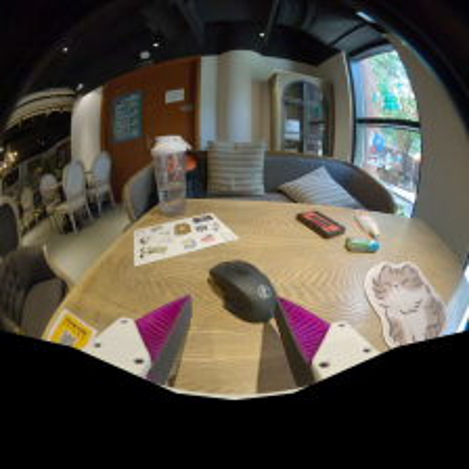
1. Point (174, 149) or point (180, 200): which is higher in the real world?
point (174, 149)
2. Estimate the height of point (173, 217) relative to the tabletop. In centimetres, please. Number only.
0.0
